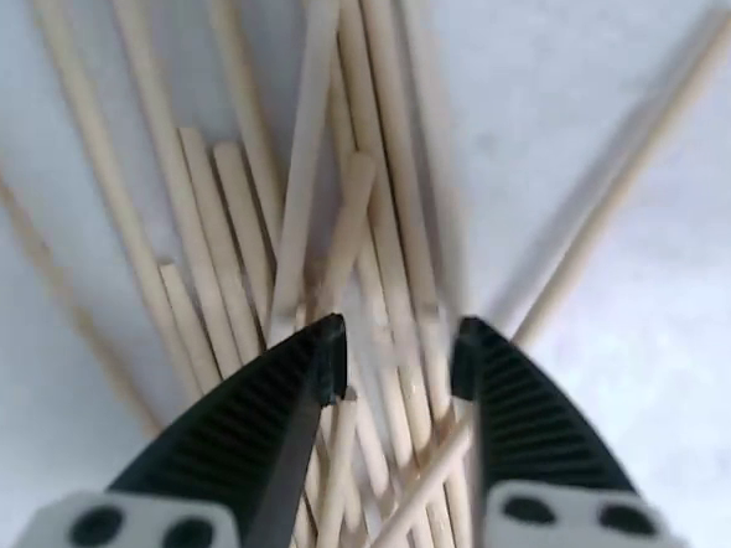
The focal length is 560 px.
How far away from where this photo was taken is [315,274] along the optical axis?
5.17 inches

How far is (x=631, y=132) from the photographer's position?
0.388 ft

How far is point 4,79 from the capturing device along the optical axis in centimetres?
12.1

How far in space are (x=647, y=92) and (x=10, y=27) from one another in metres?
0.133

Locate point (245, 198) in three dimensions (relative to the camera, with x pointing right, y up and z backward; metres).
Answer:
(-0.027, 0.017, -0.125)

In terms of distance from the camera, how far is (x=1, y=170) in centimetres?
12.8

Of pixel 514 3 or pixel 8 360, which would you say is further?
pixel 8 360

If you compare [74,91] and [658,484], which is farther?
[658,484]

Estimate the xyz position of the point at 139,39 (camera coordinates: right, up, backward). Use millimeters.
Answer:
(-46, 48, -116)

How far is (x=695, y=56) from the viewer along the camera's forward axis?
0.112 metres

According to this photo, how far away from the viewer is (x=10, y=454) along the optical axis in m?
0.159

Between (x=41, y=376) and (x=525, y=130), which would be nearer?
(x=525, y=130)

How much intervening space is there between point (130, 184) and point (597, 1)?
0.106m

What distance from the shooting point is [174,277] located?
13.6 cm

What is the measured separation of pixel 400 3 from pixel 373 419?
0.325 ft

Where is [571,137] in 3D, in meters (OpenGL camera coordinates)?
(0.044, 0.029, -0.119)

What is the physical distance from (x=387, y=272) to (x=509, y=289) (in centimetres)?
3.0

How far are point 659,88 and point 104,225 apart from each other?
0.414 feet

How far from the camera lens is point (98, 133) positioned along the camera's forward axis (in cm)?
12.4

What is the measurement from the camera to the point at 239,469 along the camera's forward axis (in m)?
0.089
